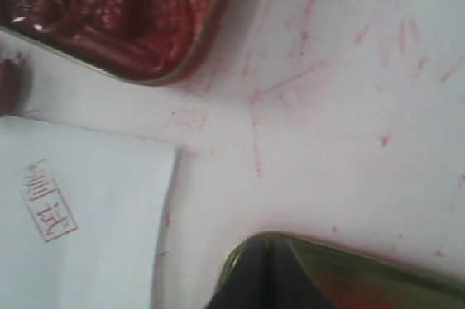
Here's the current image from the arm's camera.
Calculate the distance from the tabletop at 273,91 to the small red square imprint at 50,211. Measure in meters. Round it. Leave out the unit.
0.13
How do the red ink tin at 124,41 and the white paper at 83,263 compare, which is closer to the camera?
red ink tin
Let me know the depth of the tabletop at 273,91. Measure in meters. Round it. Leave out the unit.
0.19
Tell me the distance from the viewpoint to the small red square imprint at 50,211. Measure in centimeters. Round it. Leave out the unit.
21
